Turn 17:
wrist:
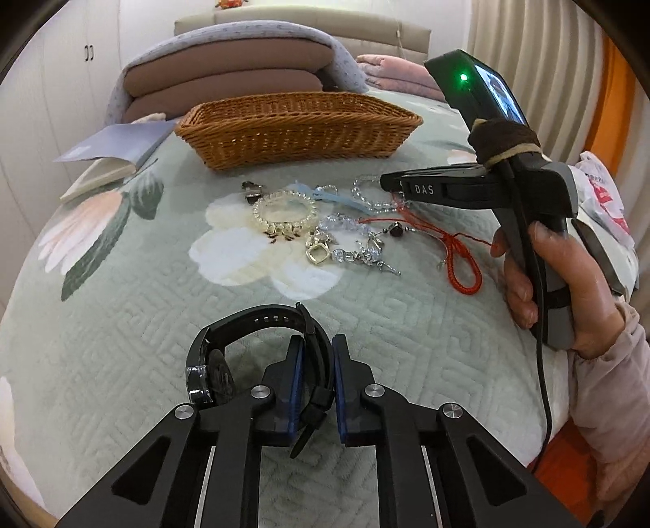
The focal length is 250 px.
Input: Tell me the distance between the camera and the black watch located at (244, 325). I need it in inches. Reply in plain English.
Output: Depth: 4.6 inches.
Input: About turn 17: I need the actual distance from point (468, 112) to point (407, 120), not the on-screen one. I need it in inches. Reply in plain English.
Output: 6.0 inches
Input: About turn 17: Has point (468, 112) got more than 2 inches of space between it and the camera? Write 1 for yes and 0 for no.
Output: 1
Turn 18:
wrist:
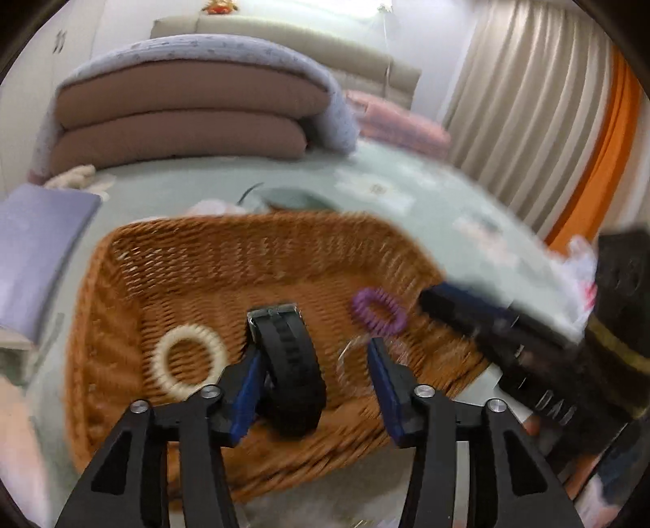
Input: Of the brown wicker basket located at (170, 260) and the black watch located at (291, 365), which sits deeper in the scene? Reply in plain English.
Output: I'd go with the brown wicker basket.
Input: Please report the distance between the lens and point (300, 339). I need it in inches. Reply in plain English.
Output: I'd say 4.3 inches.
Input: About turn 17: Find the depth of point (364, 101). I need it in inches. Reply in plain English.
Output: Maybe 13.5 inches.
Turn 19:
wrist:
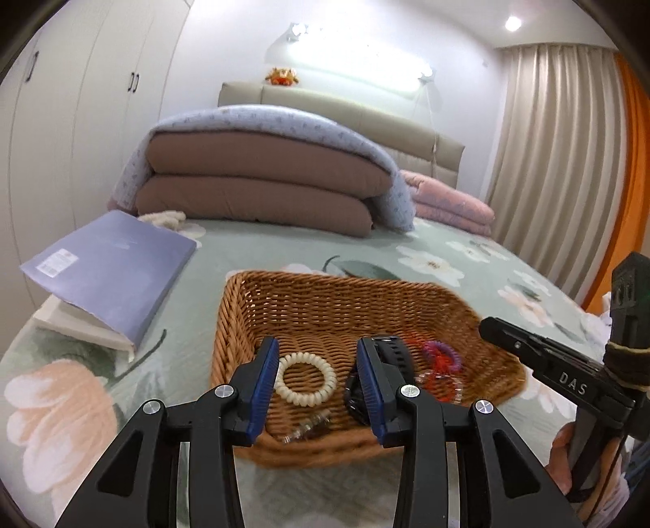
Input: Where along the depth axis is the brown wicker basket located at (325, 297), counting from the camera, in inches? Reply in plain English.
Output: Roughly 10.7 inches.
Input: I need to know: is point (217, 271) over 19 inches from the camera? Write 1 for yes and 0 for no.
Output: 0
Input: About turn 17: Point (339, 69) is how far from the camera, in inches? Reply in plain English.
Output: Estimated at 23.7 inches.
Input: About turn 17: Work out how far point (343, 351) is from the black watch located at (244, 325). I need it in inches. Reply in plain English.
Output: Approximately 1.9 inches.
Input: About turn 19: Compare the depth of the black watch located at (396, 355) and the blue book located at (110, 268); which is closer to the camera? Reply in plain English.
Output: That would be the black watch.
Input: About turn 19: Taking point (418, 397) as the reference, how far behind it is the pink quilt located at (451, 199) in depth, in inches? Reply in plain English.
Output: The pink quilt located at (451, 199) sits 43.9 inches further back.
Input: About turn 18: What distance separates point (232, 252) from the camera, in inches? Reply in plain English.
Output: The camera is 7.9 inches from point (232, 252).
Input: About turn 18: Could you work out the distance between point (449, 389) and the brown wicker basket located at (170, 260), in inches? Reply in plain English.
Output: It comes to 8.7 inches.
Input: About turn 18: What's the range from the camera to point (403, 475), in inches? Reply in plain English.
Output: Somewhere near 5.3 inches.
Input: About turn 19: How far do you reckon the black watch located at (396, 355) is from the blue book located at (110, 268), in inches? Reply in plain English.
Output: approx 12.6 inches
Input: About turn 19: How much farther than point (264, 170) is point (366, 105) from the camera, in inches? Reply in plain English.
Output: Around 35.4 inches deeper.
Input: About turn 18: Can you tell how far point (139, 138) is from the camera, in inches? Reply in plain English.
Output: Around 13.3 inches.
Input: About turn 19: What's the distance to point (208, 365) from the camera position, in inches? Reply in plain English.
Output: It's about 8.3 inches away.
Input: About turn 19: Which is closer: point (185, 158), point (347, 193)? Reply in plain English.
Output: Point (185, 158).
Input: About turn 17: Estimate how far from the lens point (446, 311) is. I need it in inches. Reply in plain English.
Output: That's 5.8 inches.
